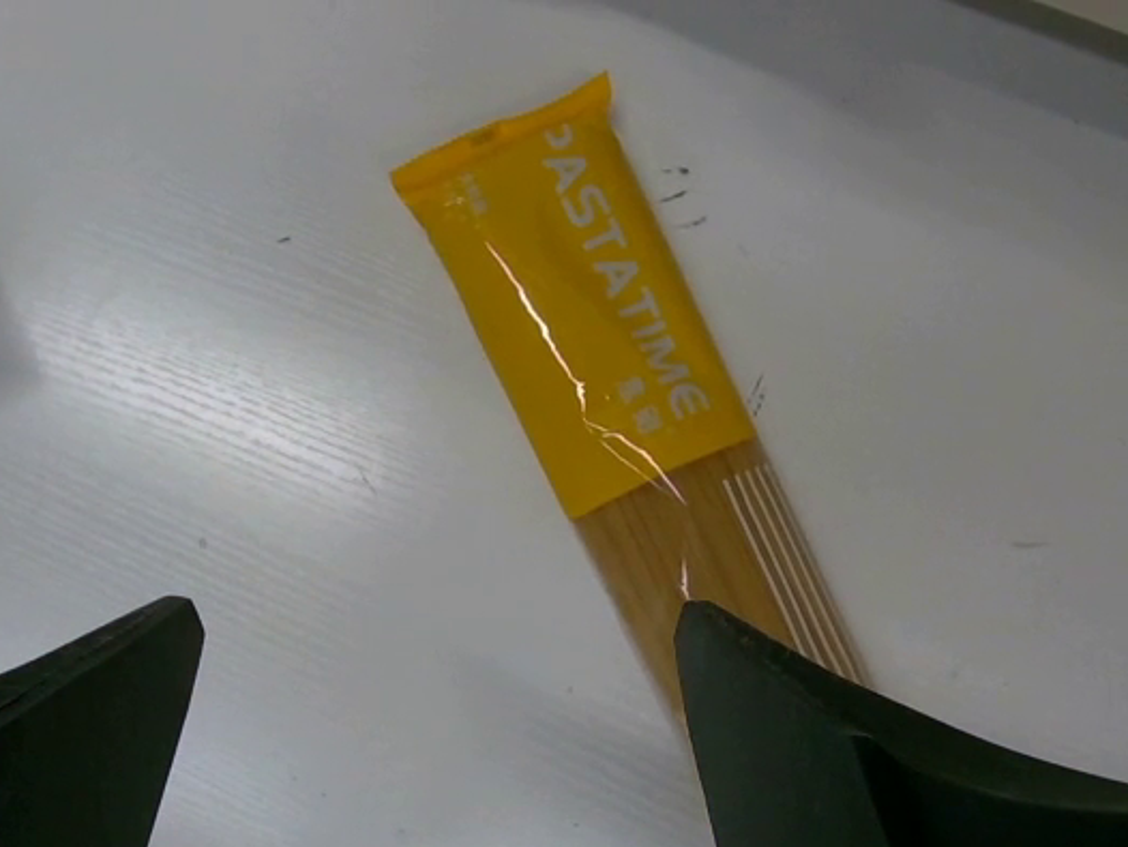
What would a ruler say the yellow packet at (537, 215) is, lengthwise? Answer: I'd say 153 mm.
How much distance separates the camera from the yellow packet at (537, 215)? Answer: It's about 319 mm away.
will need to grip the yellow packet at (537, 215), how wide is it Answer: 79 mm wide.
